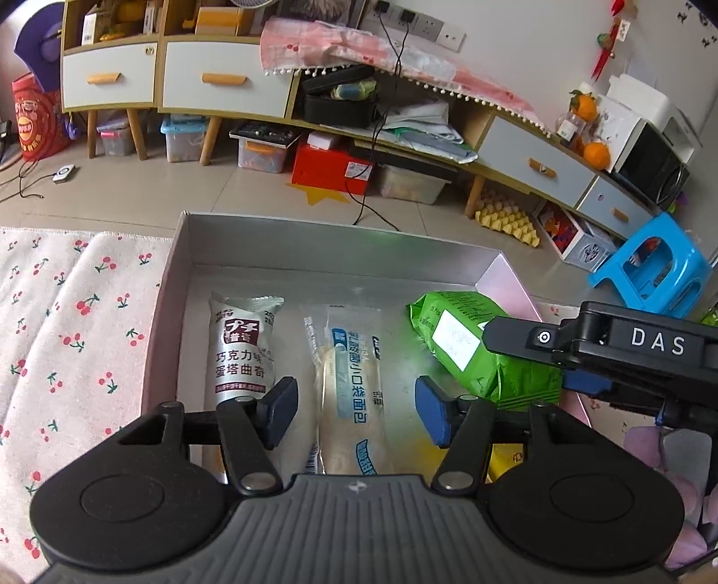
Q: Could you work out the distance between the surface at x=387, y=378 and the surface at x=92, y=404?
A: Roughly 17.9 cm
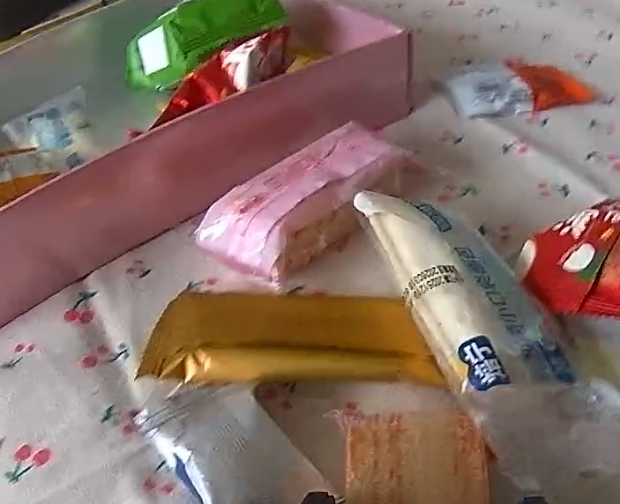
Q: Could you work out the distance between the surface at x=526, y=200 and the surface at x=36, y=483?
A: Roughly 21.0 cm
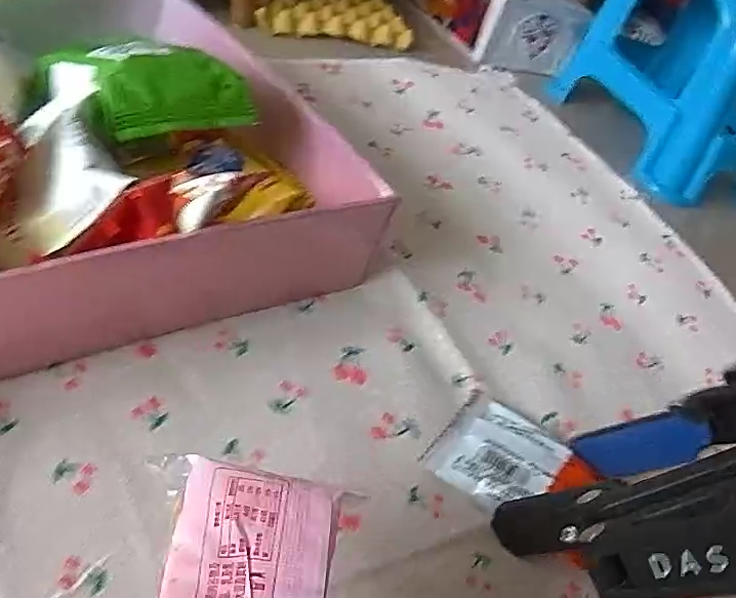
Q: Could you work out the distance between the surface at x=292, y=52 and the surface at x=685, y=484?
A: Roughly 112.4 cm
